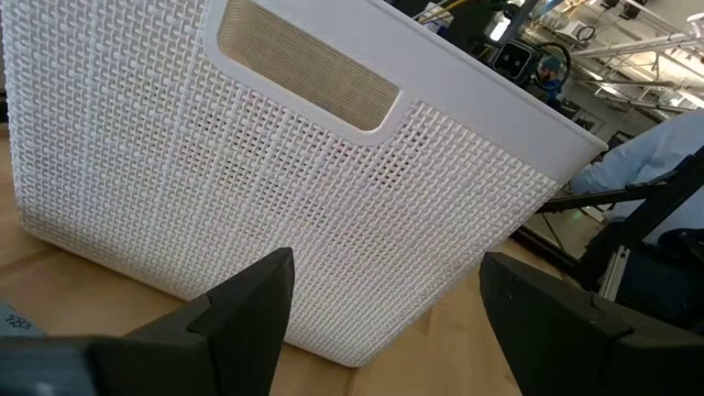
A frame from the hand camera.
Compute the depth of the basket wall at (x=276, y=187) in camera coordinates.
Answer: About 174 millimetres
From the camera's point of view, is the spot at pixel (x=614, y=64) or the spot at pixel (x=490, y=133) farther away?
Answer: The spot at pixel (x=614, y=64)
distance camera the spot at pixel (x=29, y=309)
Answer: About 179 millimetres
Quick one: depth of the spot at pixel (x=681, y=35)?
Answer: About 3530 millimetres
